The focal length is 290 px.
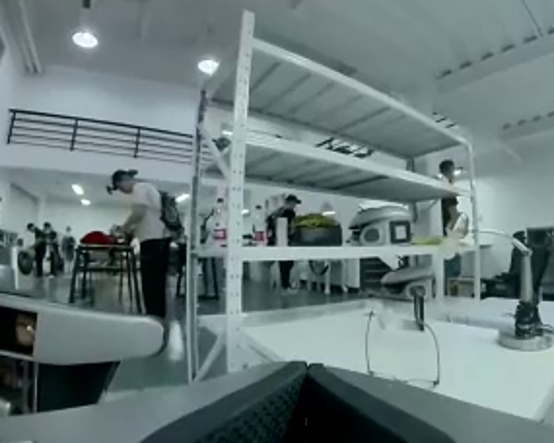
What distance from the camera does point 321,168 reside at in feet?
4.841

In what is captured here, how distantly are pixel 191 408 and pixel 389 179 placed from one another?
172.3cm

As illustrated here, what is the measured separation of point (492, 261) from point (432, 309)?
3873 millimetres

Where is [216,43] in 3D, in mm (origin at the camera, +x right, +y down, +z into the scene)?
(-1084, -3022, 4555)

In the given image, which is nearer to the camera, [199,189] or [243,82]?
[243,82]

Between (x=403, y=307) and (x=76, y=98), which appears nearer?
(x=403, y=307)

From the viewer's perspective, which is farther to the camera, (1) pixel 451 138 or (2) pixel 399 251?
(1) pixel 451 138

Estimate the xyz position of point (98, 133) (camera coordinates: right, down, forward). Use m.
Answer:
(-3.904, -1.878, 5.815)

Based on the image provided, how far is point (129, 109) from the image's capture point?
5.956 m

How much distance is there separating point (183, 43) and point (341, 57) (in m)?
3.307

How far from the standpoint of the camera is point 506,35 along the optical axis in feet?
6.318

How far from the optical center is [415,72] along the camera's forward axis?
9.071 feet

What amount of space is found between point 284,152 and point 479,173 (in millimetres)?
4986

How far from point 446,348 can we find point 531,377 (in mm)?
243

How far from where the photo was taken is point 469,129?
12.958 feet

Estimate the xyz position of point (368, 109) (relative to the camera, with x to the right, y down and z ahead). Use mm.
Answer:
(542, -678, 1644)

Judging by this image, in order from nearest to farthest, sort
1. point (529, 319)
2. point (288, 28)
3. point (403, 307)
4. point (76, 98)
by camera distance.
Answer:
1. point (529, 319)
2. point (403, 307)
3. point (288, 28)
4. point (76, 98)

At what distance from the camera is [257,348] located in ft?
2.619

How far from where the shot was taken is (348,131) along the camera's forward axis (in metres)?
1.995

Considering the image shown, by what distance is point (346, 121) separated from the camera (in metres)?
1.823

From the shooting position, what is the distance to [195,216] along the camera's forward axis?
1.478 m

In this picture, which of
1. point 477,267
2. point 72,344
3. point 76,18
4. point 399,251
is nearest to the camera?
point 72,344

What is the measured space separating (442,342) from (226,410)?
0.812 m
